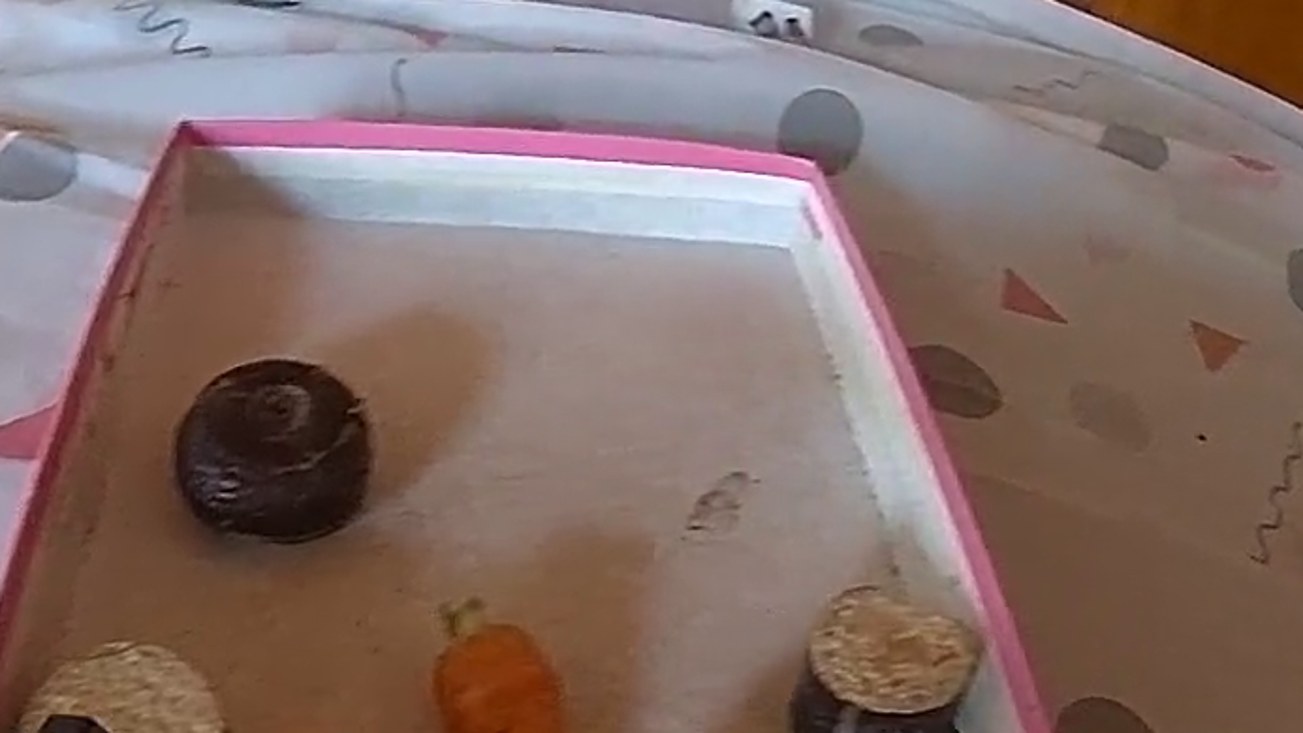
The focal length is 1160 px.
Q1. What would you say the width of the dark round fruit at (x=269, y=457) is? In m, please.
A1. 0.041 metres

Q2. please estimate depth for the dark round fruit at (x=269, y=457)
In m, please.
A2. 0.233 metres

Q3. The small carrot at (x=499, y=696) — depth? In m, please.
A3. 0.202 metres

